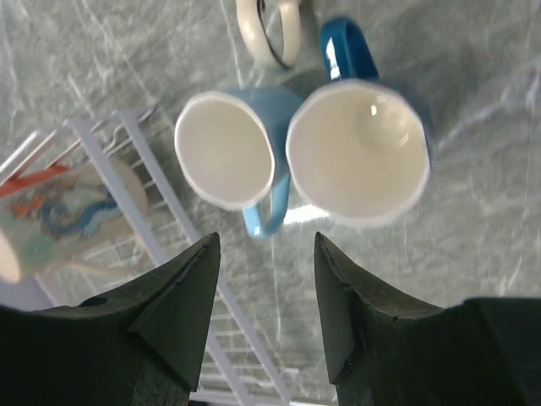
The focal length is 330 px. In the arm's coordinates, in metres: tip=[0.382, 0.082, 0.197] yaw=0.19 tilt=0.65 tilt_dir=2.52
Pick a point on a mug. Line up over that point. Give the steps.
Mug: pixel (357, 148)
Spot straight below the gripper: (325, 187)
Offset right in the picture ≈ 0.013 m
Offset up in the picture ≈ 0.021 m
Picture right, in the arm's axes = (cos(yaw), sin(yaw)) = (cos(0.19), sin(0.19)) = (0.982, 0.189)
Picture up, in the arm's axes = (-sin(yaw), cos(yaw)) = (-0.189, 0.982)
Move = offset right * picture right + offset up * picture up = 0.013 * (0.982, 0.189) + 0.021 * (-0.189, 0.982) = (0.009, 0.023) m
Target = tip + move = (0.382, 0.082) + (0.009, 0.023) = (0.391, 0.105) m
Distance to move = sqrt(0.009^2 + 0.023^2) = 0.025 m
Lined up already (within 0.02 m)? 0.025 >= 0.02, so no
